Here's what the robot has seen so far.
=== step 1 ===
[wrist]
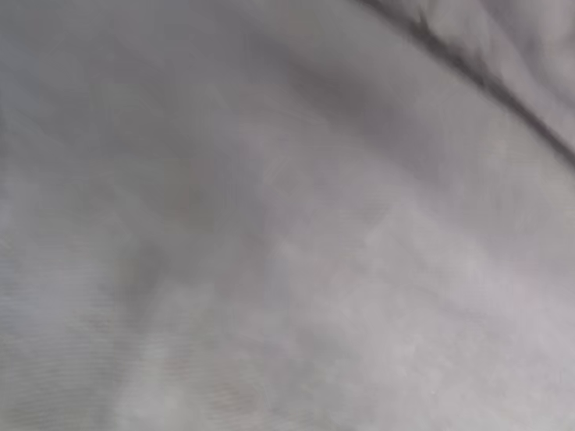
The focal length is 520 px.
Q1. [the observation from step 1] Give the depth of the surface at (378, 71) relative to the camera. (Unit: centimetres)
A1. approximately 15.4 centimeters

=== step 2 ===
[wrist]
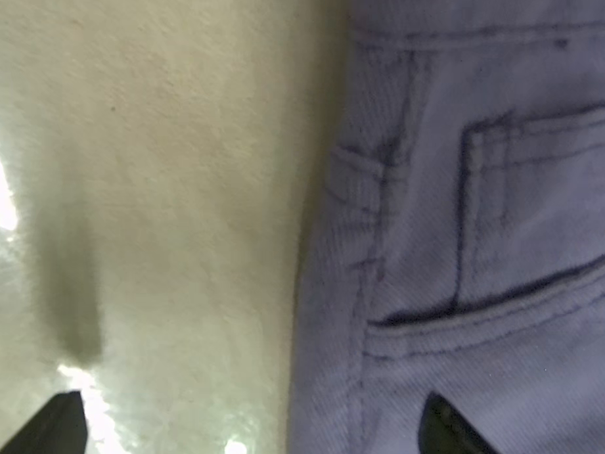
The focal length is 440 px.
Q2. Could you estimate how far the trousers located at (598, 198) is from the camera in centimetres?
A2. approximately 11.5 centimeters

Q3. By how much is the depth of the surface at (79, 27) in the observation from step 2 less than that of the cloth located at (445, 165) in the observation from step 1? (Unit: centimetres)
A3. 8.0 centimeters

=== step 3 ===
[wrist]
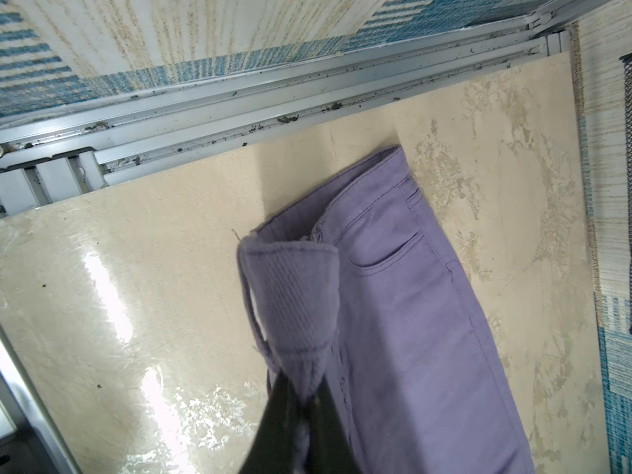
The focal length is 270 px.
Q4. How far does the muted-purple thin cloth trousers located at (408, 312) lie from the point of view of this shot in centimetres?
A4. approximately 31.2 centimeters

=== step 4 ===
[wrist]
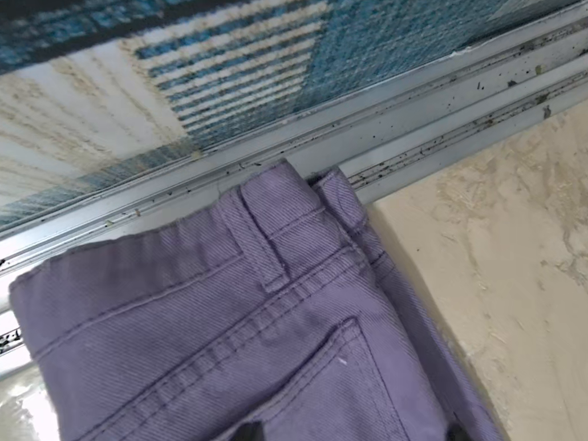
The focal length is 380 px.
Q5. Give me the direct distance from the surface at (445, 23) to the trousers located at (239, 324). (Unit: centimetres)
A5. approximately 17.8 centimeters

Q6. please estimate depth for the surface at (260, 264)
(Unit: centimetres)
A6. approximately 19.1 centimeters

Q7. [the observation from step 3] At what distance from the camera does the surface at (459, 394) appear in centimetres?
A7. approximately 35.5 centimeters

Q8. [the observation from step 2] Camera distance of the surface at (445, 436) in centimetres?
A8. approximately 9.0 centimeters

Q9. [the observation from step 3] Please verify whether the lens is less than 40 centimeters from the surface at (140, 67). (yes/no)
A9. yes

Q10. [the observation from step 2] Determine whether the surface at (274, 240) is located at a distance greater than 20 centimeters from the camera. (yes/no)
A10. no

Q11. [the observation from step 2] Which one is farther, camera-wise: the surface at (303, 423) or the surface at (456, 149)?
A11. the surface at (303, 423)

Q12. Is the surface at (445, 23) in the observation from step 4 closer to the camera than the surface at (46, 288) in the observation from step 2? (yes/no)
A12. no

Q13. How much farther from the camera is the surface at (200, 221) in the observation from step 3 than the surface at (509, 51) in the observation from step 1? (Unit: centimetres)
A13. 7.2 centimeters

